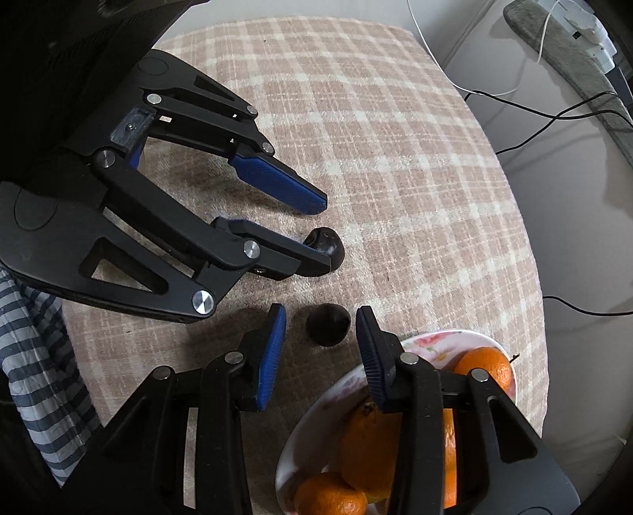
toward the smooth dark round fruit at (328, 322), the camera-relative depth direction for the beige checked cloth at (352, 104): closer
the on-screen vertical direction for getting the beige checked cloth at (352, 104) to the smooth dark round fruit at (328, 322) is down
